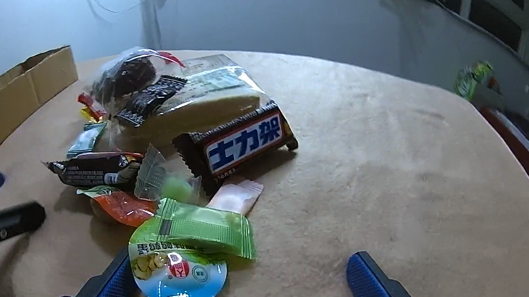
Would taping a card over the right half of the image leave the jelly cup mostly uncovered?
yes
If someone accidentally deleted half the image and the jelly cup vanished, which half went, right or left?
left
